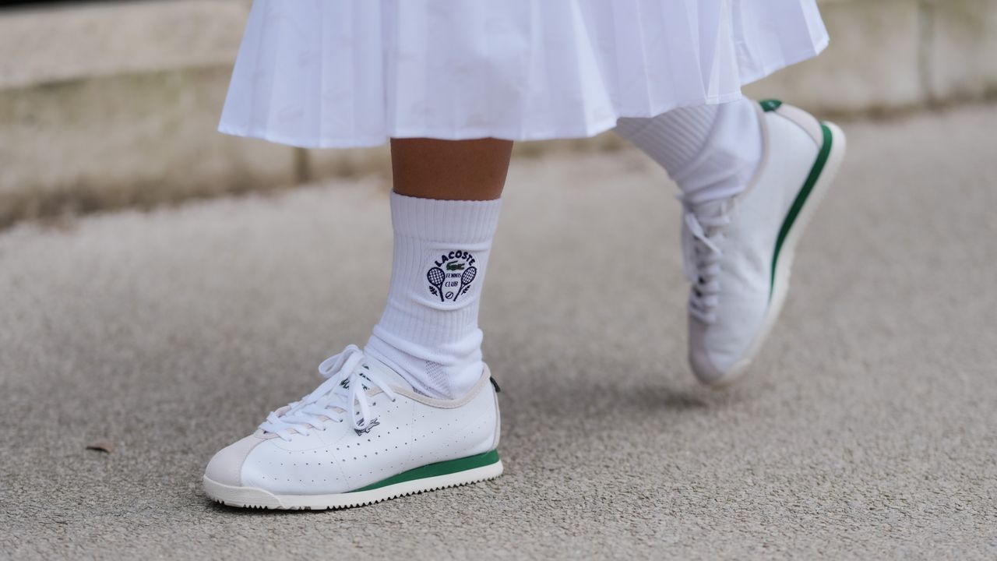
- Along the viewing direction, how far away is the ribbed outsole at x=344, y=498? Give it in meters. Round it. Number only.
= 1.4
- Estimate depth: the white crew sock at x=436, y=293. Give it in meters. Round it. Number only.
= 1.4
- Which has the larger depth value, pixel x=766, y=252 or the second white sneaker at x=359, y=441?
= pixel x=766, y=252
- Straight-line distance, pixel x=870, y=389 to the second white sneaker at x=359, y=441? Give it in meters. Round it. Number only.
= 0.6
- please estimate depth for the sneaker toe cap at x=231, y=461
Give it in meters. Round it. Number only.
= 1.4
- 1 meter: is the ribbed sock cuff farther than that from the camera? (Y/N)
= Y
- I'm wondering how far the white crew sock at x=436, y=293 is from the sneaker toe cap at x=231, y=461. Give it in meters. Round it. Number only.
= 0.2
